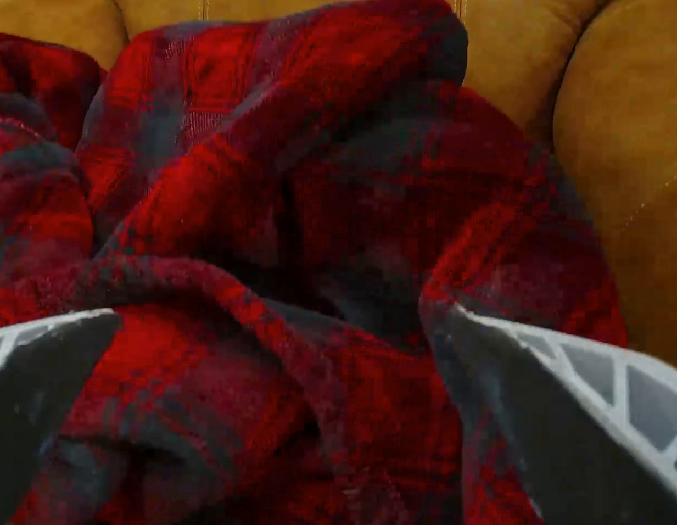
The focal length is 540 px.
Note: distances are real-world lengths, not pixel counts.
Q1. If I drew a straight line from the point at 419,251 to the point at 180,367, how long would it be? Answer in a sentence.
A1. The Euclidean distance from the point at 419,251 to the point at 180,367 measures 11.5 cm.

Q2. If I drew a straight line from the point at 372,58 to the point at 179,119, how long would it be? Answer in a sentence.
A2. The Euclidean distance from the point at 372,58 to the point at 179,119 measures 16.3 cm.

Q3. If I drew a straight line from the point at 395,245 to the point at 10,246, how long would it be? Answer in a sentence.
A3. The Euclidean distance from the point at 395,245 to the point at 10,246 measures 22.0 cm.

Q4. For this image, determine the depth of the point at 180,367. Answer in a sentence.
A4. The z-distance from the camera to the point at 180,367 is 22.0 cm.

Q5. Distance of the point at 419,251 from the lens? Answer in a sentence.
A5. From where the picture was taken, the point at 419,251 is about 24.7 cm away.

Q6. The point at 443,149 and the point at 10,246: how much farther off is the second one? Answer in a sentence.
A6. Relative to the camera, the point at 10,246 is deeper than the point at 443,149 by 4.9 cm.

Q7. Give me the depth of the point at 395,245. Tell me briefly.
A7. The camera depth at the point at 395,245 is 25.0 cm.

